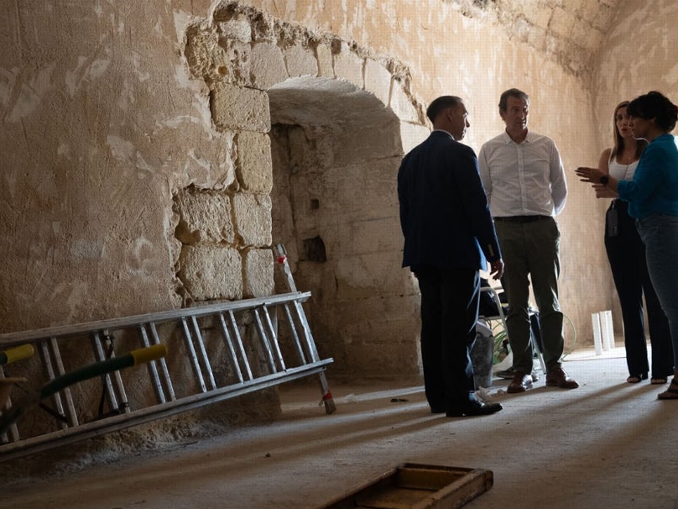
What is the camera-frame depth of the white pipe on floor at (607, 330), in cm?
679.3
